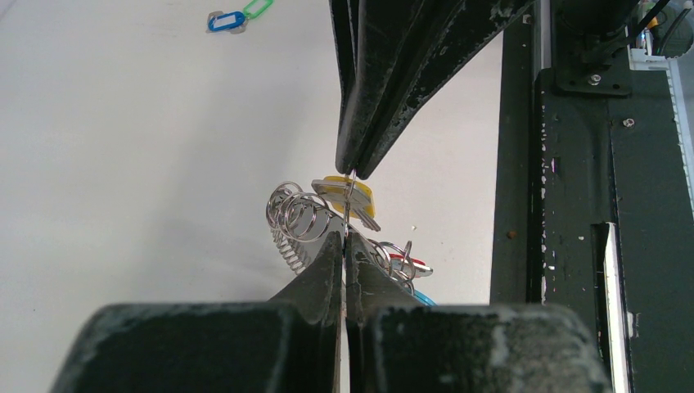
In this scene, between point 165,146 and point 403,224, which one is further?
point 165,146

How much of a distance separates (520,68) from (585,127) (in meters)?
0.096

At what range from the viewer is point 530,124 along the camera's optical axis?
1.187 feet

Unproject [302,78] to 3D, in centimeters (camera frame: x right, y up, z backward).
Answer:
(-5.5, 14.0, -40.7)

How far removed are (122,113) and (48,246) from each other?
0.542 ft

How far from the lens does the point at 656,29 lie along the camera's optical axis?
378 mm

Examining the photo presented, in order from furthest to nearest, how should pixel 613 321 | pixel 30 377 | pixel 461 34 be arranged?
pixel 30 377
pixel 613 321
pixel 461 34

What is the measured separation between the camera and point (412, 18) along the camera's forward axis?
3.37 inches

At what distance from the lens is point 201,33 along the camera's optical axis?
1.488 ft

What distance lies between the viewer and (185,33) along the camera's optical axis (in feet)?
1.498

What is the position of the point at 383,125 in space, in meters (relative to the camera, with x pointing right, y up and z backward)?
(0.011, 0.024, -0.114)

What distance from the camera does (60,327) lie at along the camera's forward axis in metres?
0.318

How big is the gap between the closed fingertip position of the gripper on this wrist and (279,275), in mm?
186

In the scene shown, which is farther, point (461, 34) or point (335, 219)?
point (335, 219)

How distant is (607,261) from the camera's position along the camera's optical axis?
0.965 ft

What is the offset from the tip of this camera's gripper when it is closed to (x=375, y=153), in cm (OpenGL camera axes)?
(1.1, 3.3, 2.6)

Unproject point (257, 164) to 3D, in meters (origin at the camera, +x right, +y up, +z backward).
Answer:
(-0.096, 0.037, -0.367)

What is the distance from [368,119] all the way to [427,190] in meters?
0.236

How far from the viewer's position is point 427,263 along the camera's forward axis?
31.0cm

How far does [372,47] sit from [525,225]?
0.920ft

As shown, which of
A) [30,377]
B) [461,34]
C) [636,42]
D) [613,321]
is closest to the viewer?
[461,34]

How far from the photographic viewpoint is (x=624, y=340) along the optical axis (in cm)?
26.9

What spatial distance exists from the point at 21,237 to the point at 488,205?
46.8 centimetres

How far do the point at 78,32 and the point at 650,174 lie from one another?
0.697 meters

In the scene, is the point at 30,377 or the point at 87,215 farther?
the point at 87,215

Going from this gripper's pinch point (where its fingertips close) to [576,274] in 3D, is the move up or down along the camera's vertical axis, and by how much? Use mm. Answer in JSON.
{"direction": "down", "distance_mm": 46}

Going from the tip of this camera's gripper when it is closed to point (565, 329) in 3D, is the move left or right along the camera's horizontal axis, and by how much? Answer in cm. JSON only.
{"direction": "right", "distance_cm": 2.2}
